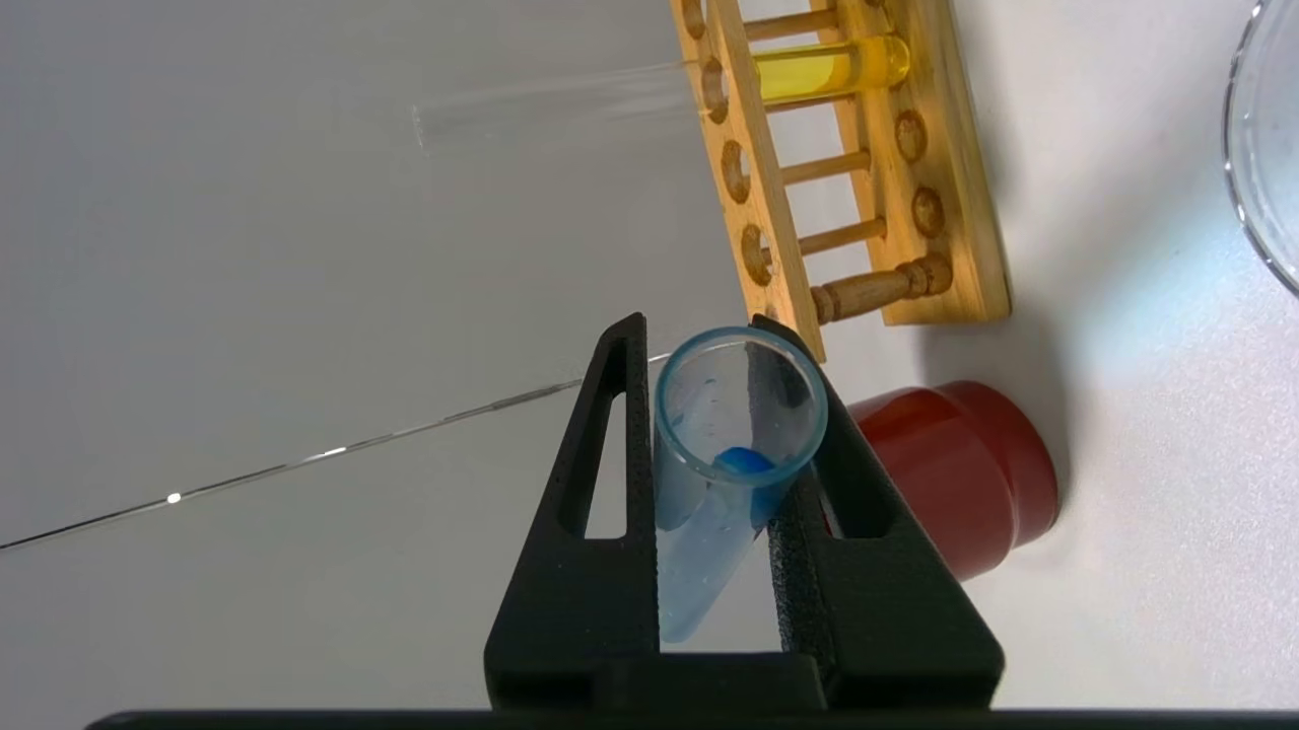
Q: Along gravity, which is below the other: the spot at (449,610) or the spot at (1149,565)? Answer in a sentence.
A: The one that's lower is the spot at (1149,565).
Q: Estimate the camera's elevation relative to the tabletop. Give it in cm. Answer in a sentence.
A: The camera is 17.9 centimetres above the tabletop.
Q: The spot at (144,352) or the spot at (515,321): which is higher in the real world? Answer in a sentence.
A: Of the spot at (144,352) and the spot at (515,321), the spot at (144,352) is higher.
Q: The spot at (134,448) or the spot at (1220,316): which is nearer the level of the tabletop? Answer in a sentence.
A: The one that's lower is the spot at (1220,316).
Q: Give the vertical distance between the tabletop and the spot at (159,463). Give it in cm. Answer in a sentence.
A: The spot at (159,463) is 38.2 centimetres above the tabletop.
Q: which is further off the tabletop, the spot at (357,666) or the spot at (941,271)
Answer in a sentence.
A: The one that's higher is the spot at (357,666).
